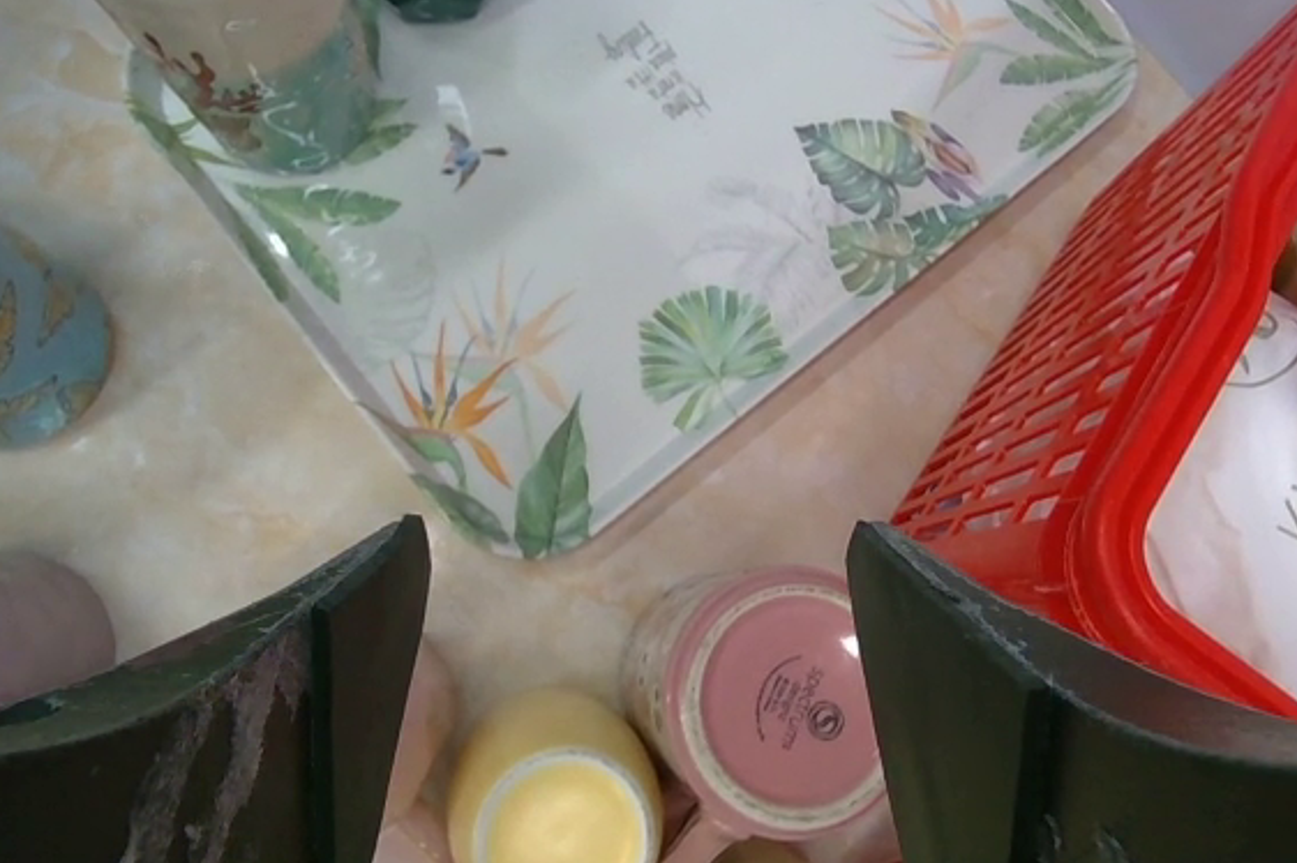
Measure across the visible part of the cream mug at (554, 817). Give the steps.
Real size ≈ 6.7 cm
Opposite edges: (456, 856), (656, 779)
Apparent size = sqrt((656 - 456)^2 + (856 - 779)^2) = 214 px
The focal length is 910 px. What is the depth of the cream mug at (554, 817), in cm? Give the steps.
Depth = focal length * real size / apparent size = 910 * 6.7 / 214 = 28.5 cm
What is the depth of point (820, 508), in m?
0.423
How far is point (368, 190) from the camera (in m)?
0.413
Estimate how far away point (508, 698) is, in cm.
37.6
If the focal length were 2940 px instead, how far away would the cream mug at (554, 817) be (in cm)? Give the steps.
Depth = focal length * real size / apparent size = 2940 * 6.7 / 214 = 92.0 cm
